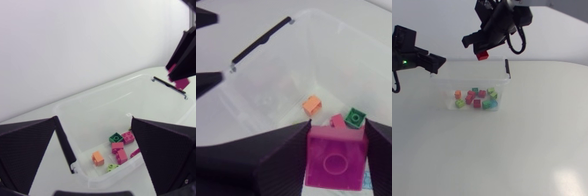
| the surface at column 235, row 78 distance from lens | 27 cm. |
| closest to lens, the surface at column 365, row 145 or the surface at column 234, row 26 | The surface at column 365, row 145. |
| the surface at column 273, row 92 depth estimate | 34 cm. |
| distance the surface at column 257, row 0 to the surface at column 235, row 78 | 46 cm. |
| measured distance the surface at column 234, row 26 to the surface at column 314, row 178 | 58 cm. |
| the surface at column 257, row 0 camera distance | 62 cm. |
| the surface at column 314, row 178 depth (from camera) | 10 cm. |
